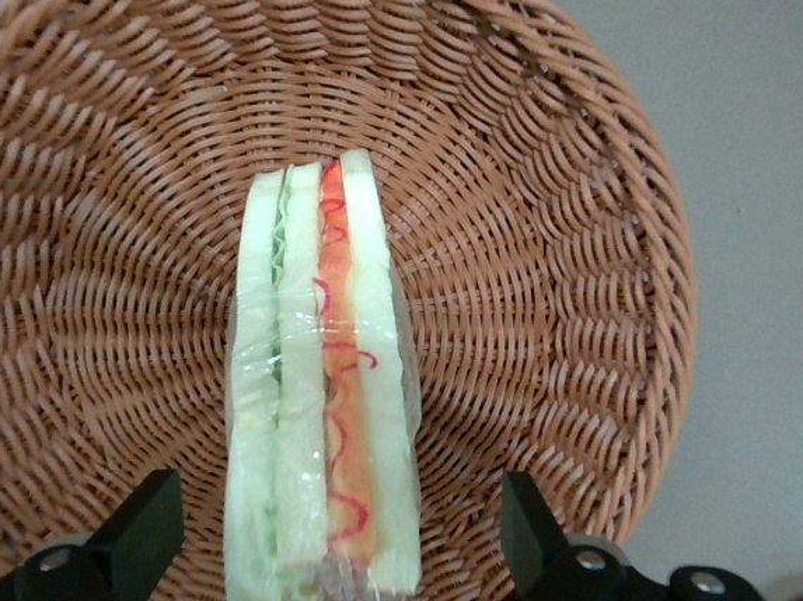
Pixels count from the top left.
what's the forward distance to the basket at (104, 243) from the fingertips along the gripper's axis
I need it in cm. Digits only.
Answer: 8
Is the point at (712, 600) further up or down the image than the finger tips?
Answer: down
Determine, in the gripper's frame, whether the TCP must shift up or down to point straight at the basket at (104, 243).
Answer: up
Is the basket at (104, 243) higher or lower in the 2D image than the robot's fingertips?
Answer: higher
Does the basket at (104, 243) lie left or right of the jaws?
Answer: left
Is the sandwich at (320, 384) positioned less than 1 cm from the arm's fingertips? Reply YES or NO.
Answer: NO
